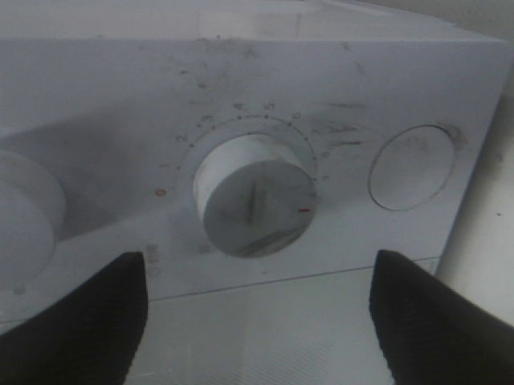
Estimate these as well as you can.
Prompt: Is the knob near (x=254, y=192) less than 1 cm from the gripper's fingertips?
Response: No

